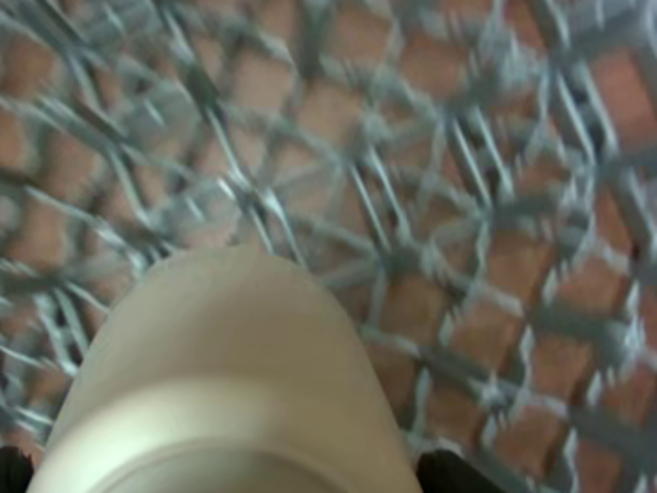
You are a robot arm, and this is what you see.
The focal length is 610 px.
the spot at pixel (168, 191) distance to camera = 30 cm.
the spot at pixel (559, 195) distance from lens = 33 cm.
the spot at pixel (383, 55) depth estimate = 32 cm.
